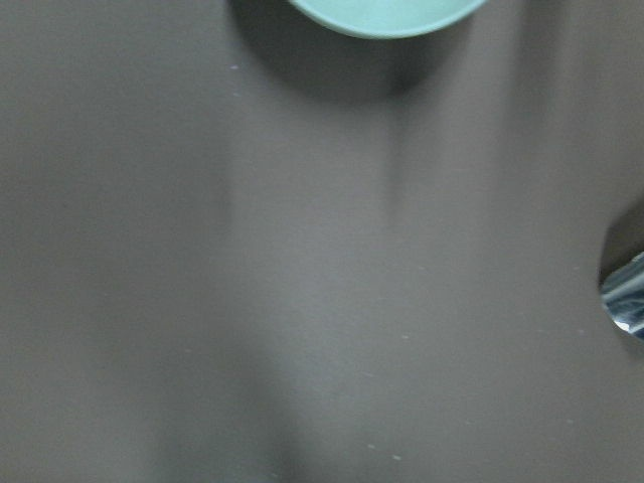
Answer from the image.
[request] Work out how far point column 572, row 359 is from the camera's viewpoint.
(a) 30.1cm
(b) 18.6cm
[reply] a
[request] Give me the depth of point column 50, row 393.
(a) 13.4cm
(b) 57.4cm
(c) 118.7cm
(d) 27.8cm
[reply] d
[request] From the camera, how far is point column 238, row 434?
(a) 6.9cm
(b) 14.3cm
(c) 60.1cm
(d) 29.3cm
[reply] d
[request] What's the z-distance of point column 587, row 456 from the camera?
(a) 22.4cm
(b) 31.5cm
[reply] b
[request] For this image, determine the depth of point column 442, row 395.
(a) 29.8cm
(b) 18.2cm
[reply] a
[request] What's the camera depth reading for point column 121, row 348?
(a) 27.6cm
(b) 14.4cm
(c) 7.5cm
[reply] a
